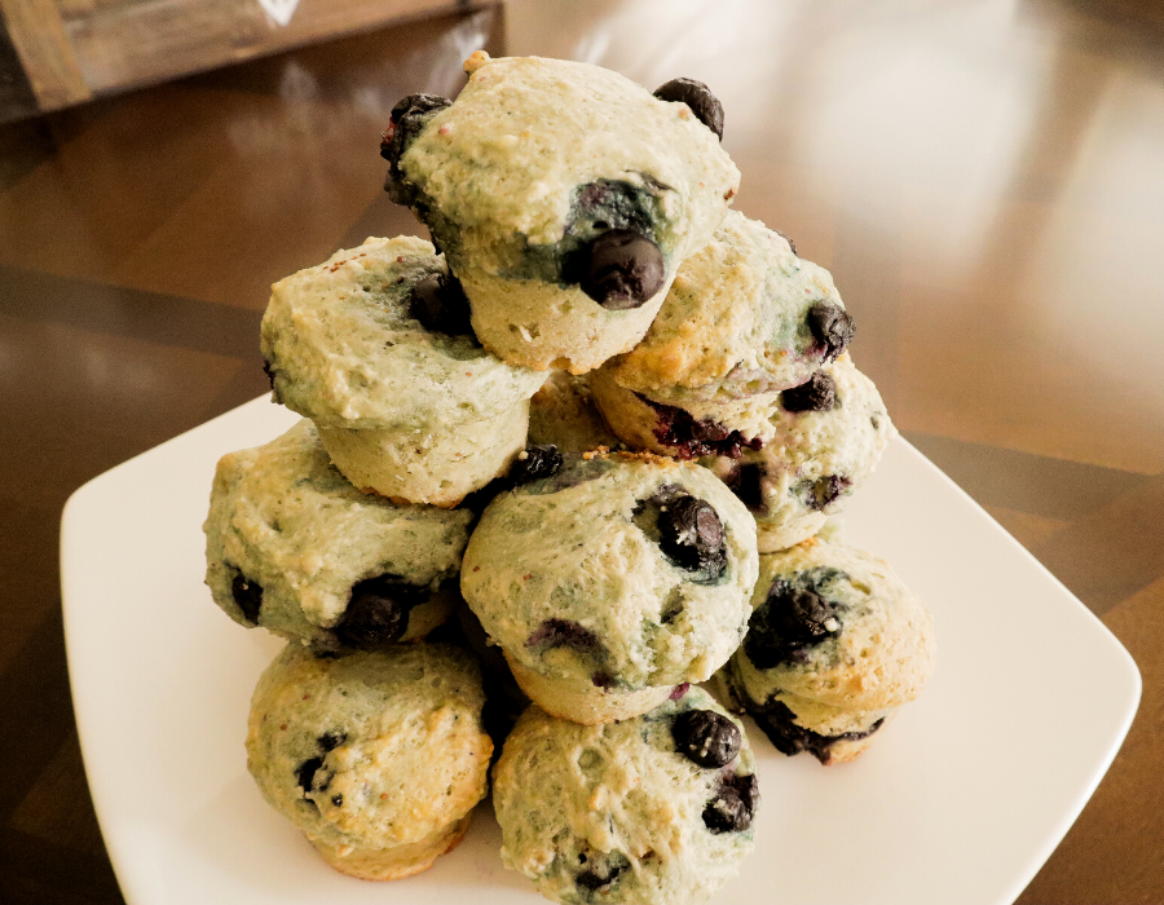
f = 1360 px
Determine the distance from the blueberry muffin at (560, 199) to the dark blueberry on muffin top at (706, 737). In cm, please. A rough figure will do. My estimate is 10 cm.
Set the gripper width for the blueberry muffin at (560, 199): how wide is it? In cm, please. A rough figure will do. Just about 5 cm.
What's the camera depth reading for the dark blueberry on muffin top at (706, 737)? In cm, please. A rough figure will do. Looks like 23 cm.
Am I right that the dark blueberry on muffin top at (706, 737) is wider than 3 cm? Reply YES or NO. NO
